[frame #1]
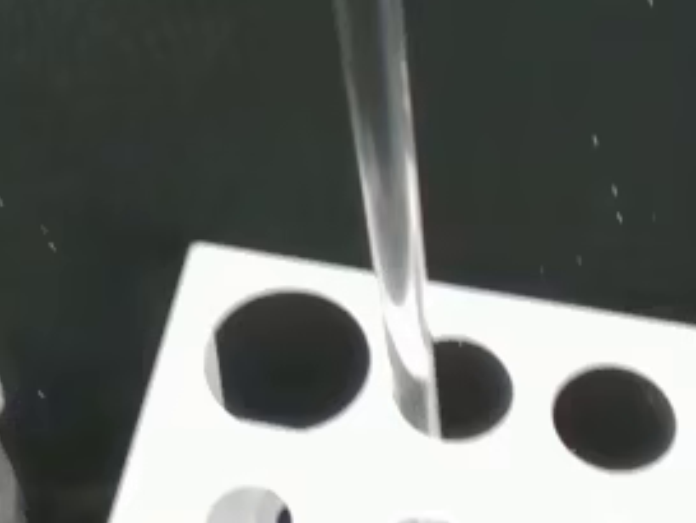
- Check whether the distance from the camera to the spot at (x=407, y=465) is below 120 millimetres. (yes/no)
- No.
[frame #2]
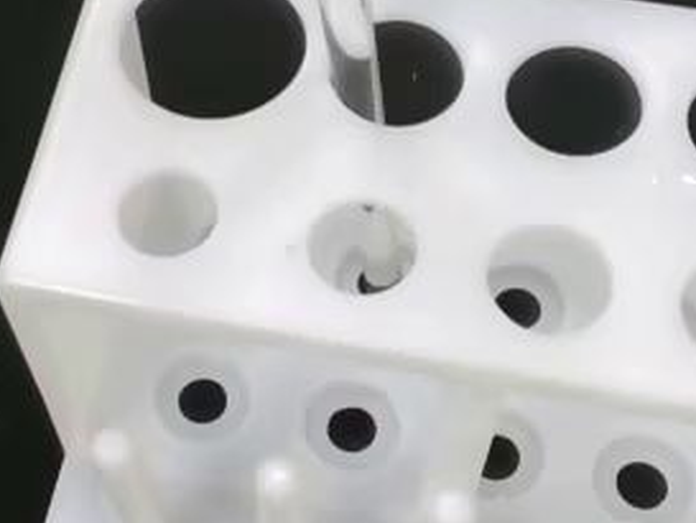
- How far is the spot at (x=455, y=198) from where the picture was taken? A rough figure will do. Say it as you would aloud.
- Two hundred thirty-nine millimetres.
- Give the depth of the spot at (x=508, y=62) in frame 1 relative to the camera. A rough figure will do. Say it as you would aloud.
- Four hundred twenty-seven millimetres.
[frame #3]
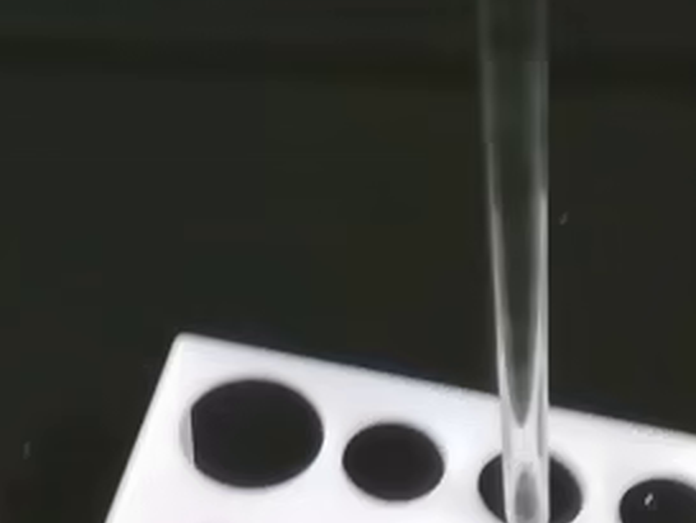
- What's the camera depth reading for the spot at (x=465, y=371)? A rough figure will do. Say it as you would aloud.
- Four hundred fifty-one millimetres.
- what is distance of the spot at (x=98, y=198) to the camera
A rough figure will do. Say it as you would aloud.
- Four hundred ninety-two millimetres.
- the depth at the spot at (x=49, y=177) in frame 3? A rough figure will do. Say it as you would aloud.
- Four hundred ninety-seven millimetres.
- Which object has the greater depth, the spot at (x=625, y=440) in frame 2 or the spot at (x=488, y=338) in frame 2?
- The spot at (x=625, y=440) in frame 2.
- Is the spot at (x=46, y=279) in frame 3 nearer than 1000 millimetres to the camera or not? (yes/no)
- Yes.
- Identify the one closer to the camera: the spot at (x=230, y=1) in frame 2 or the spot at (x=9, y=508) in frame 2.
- The spot at (x=230, y=1) in frame 2.
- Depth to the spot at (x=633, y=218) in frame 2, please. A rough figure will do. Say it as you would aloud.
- Two hundred thirty-eight millimetres.
